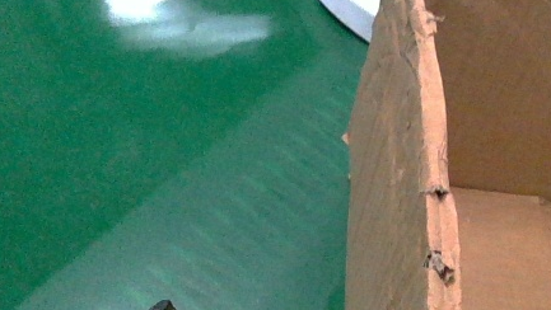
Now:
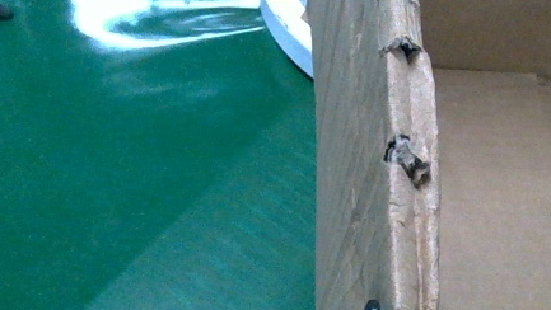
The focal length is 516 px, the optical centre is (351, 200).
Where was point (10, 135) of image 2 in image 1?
[28, 59]
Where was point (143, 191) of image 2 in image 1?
[165, 124]
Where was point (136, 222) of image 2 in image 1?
[157, 155]
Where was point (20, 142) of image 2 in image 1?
[38, 67]
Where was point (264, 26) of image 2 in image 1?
out of view
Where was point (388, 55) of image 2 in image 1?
moved
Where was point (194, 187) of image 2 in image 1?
[219, 124]
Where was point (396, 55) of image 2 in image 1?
moved
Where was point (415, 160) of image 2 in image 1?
moved
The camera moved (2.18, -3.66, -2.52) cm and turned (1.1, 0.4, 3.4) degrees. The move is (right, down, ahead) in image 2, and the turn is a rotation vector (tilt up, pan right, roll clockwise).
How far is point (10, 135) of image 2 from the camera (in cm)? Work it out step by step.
Same point in image 1: (28, 59)
Lens distortion: small
With the camera's turn undone = (28, 59) rotated by (-1.1, -0.4, -3.4) degrees = (17, 88)
Parallax in y = 88 - 135 = -47 px
Pixels from centre = 88 - 200 = -112 px
Depth = (focal length * move down - pixels from centre * move ahead) / parallax = (516 * (-3.66) - (-112) * (-2.52)) / (-47) = (-1888.56 - 282.24) / (-47) = -2170.8 / (-47) = 46.2 cm
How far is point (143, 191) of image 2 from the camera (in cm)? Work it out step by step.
Same point in image 1: (165, 124)
Lens distortion: small
With the camera's turn undone = (165, 124) rotated by (-1.1, -0.4, -3.4) degrees = (157, 145)
Parallax in y = 145 - 191 = -46 px
Pixels from centre = 145 - 200 = -55 px
Depth = (focal length * move down - pixels from centre * move ahead) / parallax = (516 * (-3.66) - (-55) * (-2.52)) / (-46) = (-1888.56 - 138.6) / (-46) = -2027.16 / (-46) = 44.1 cm
